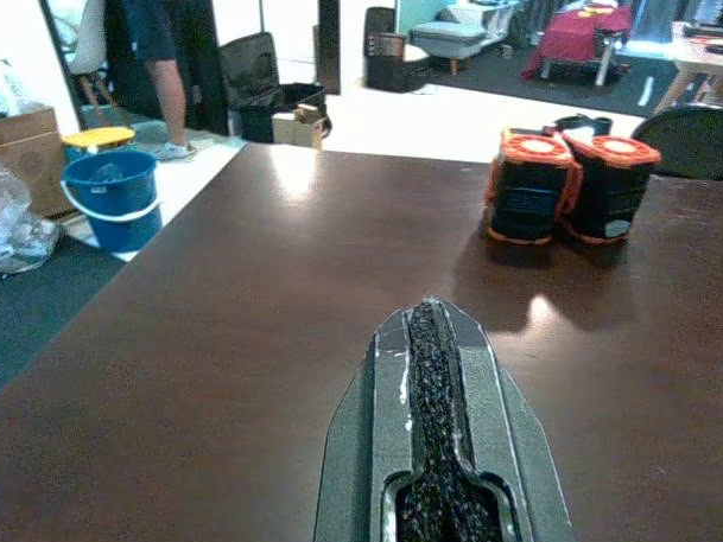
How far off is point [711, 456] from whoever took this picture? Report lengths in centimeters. From where the picture was taken, point [711, 456] is about 25.0 cm away.
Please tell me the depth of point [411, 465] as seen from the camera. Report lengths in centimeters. The z-distance from the camera to point [411, 465] is 6.7 cm.
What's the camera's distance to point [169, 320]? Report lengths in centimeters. Point [169, 320] is at a depth of 32.6 cm.
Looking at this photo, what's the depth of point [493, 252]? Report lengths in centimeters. Along the camera's viewing axis, point [493, 252] is 41.0 cm out.
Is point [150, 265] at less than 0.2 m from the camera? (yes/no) no
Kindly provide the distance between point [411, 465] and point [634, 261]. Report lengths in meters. The actual distance between point [411, 465] and point [634, 261] is close to 0.407 m.
